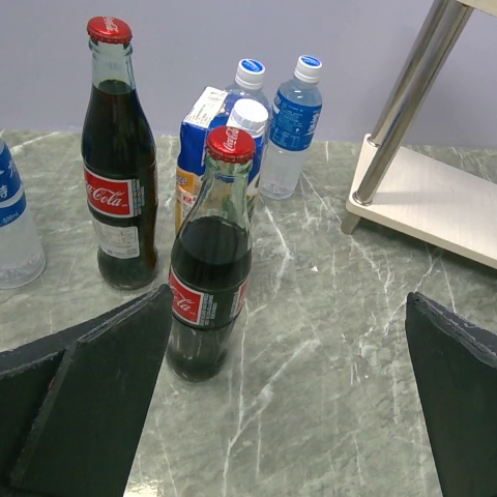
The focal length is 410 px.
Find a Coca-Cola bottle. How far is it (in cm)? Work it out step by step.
Pixel: (117, 139)
Endpoints: (82, 154), (154, 151)
Apparent size = √((154 − 82)² + (154 − 151)²) = 72 px
Physical size ≈ 5.7 cm
Depth = focal length × physical size ÷ apparent size = 410 × 5.7 ÷ 72 = 32.5 cm
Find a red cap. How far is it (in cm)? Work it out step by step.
Pixel: (109, 30)
Endpoints: (87, 30), (129, 30)
Apparent size = 129 − 87 = 42 px
Physical size ≈ 2.7 cm
Depth = focal length × physical size ÷ apparent size = 410 × 2.7 ÷ 42 = 26.4 cm
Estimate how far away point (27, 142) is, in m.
0.564
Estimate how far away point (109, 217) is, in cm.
37.1
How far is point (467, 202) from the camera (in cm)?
65.1
